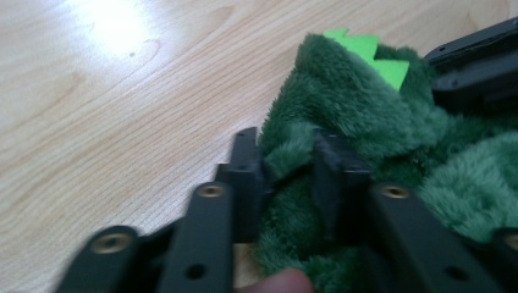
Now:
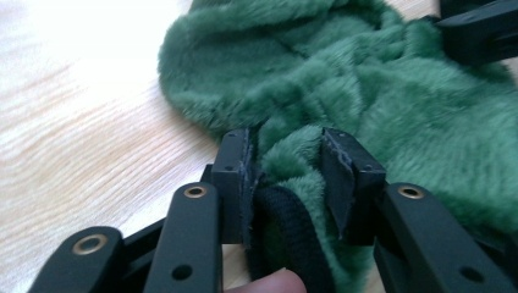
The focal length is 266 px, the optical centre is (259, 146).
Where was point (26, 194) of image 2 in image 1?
[17, 256]
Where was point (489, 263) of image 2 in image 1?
on the gripper
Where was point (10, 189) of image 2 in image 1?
out of view
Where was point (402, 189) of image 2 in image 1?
on the gripper
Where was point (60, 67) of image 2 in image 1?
[50, 102]
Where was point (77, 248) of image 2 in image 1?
on the gripper
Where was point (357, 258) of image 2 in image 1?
moved
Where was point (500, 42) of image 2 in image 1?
moved
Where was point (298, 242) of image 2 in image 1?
moved
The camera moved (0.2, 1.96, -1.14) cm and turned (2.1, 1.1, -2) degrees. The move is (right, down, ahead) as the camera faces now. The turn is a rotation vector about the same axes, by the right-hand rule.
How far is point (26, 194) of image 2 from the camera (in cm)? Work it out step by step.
In image 1: (17, 256)
Lens distortion: small
Corrected for the turn = (17, 256) rotated by (-2.1, -1.1, 2) degrees = (0, 261)
Disparity in y = 261 − 194 = 67 px
Pixels from centre = 261 − 146 = 115 px
Depth = (focal length × move down − pixels from centre × move ahead) / disparity = (266 × 1.96 − 115 × (-1.14)) / 67 = (521.36 − (-131.1)) / 67 = 652.46 / 67 = 9.7 cm
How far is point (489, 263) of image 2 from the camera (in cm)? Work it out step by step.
In image 1: it moves with the camera, so can't triangulate
Depth by eye ≈ 4.8 cm
